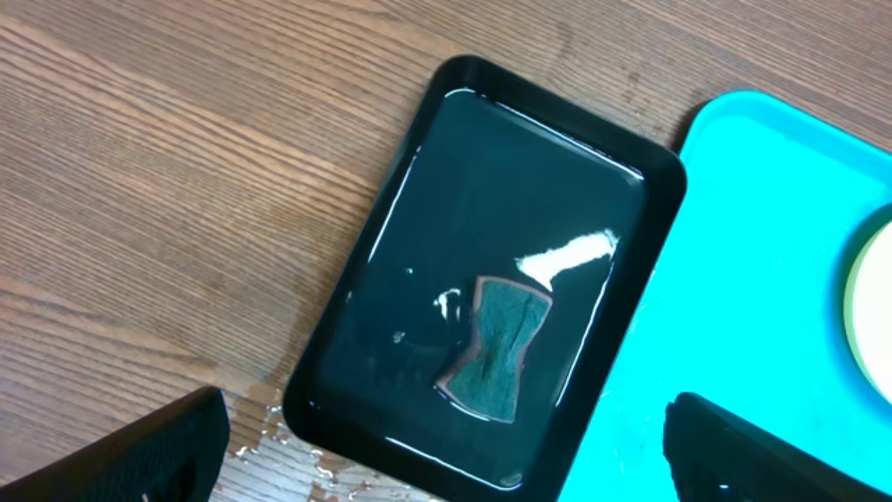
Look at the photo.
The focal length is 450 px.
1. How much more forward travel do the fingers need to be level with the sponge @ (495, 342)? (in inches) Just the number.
6.9
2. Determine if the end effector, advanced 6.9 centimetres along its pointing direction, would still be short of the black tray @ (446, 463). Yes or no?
yes
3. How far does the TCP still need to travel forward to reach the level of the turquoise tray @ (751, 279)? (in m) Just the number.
0.229
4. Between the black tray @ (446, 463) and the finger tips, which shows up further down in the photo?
the black tray @ (446, 463)
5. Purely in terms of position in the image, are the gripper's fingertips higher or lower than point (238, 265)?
lower
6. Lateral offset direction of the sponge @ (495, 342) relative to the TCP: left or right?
right
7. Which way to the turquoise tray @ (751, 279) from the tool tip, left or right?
right
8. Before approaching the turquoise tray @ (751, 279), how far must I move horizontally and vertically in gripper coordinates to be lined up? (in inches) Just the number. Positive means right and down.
[9.2, 3.8]
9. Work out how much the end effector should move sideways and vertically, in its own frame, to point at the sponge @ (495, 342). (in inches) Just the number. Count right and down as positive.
[1.3, 4.5]
